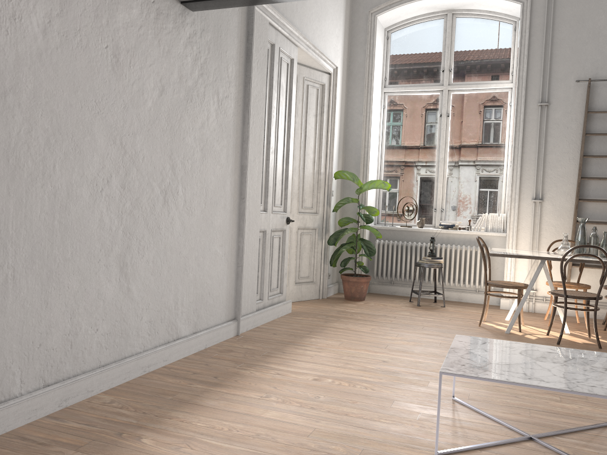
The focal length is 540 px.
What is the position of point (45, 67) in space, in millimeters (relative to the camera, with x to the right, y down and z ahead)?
(-1255, -779, 2618)

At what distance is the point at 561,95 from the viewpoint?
640 centimetres

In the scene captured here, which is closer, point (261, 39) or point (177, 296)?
point (177, 296)

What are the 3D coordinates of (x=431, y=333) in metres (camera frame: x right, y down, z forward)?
(1.20, 1.00, 5.05)

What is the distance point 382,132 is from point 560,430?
5.45 metres

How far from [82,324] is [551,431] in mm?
2554

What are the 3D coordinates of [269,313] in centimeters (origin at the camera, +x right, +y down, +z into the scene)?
(-34, 84, 522)

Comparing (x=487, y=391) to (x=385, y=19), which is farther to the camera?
(x=385, y=19)

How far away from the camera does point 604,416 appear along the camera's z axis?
3.07 meters

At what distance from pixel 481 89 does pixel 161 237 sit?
17.3 feet

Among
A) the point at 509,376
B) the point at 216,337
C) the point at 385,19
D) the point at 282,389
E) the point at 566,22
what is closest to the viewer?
the point at 509,376

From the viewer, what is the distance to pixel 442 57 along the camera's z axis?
7.37 meters

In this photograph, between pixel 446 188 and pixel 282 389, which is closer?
pixel 282 389

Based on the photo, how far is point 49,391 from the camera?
8.88ft

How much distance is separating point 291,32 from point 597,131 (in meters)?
3.75

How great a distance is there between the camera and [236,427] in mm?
2666

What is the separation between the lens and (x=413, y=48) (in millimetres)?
7522

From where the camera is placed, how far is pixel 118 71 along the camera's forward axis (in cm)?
310

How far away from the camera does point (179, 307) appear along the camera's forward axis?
12.5 ft

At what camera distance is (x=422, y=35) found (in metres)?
7.48

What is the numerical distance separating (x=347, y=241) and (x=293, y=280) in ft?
3.42

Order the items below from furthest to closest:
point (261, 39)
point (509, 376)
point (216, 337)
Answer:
point (261, 39)
point (216, 337)
point (509, 376)

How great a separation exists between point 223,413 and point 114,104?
1.83m
